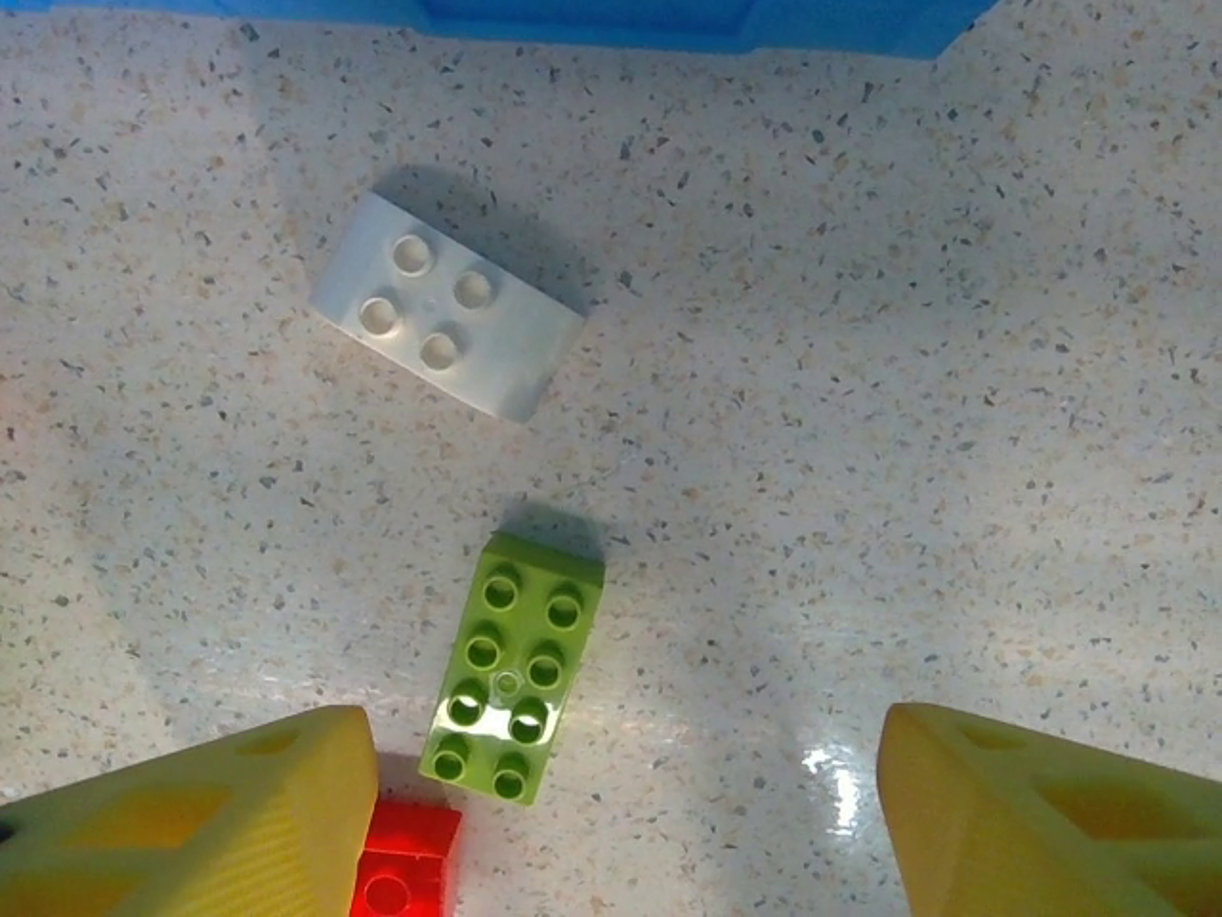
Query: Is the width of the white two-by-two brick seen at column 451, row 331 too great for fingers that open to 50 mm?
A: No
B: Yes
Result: A
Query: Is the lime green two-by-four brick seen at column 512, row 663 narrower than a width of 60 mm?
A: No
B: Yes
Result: B
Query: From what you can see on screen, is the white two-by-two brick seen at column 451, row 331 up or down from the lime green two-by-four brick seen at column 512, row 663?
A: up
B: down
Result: A
